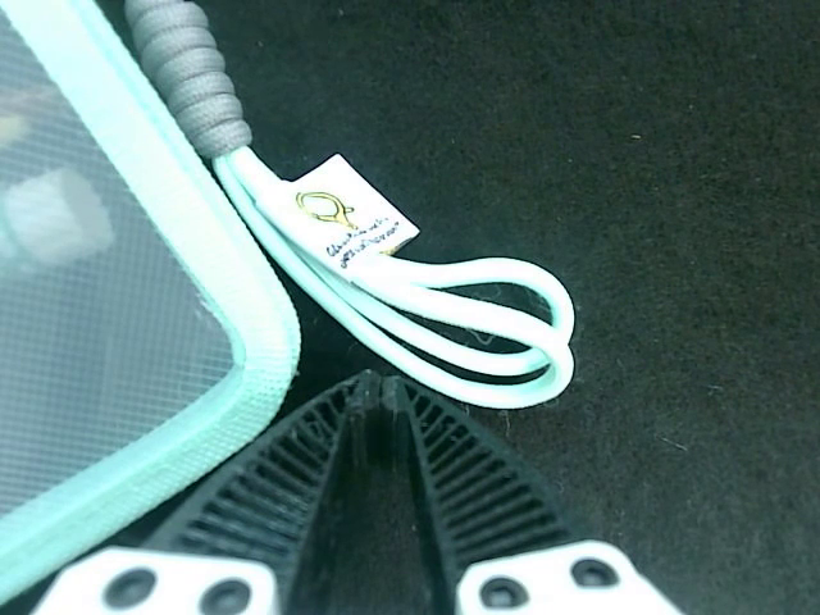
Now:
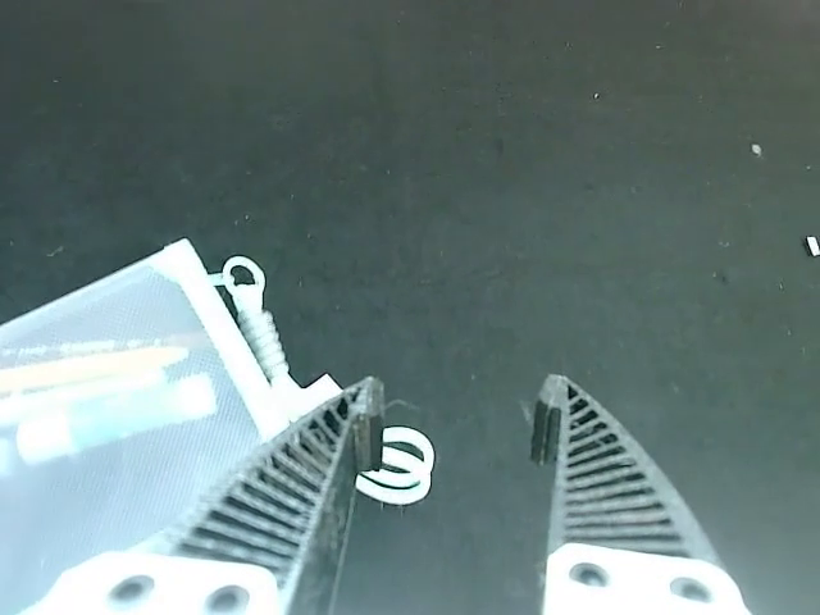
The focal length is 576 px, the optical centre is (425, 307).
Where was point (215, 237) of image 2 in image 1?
out of view
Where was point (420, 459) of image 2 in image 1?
[547, 322]
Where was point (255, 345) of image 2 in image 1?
[169, 97]
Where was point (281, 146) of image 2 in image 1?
out of view
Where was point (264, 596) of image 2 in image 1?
on the gripper
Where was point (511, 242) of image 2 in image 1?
out of view
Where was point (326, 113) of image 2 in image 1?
out of view
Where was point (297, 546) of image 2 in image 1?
on the gripper
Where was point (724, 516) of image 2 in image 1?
out of view
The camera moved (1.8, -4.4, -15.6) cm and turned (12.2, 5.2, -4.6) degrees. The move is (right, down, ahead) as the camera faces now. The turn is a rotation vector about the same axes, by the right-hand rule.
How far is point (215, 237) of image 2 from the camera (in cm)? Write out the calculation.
Same point in image 1: out of view, so can't triangulate
Depth by eye ≈ 31.9 cm
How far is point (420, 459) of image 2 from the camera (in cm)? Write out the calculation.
Same point in image 1: (547, 322)
Lens distortion: small
Corrected for the turn = (547, 322) rotated by (-12.2, -5.2, 4.6) degrees = (489, 454)
Shift in x = 489 − 420 = 69 px
Pixels from centre = 489 − 425 = 64 px
Depth = (focal length × move right − pixels from centre × move ahead) / shift = (576 × 1.8 − 64 × (-15.6)) / 69 = (1036.8 − (-998.4)) / 69 = 2035.2 / 69 = 29.5 cm
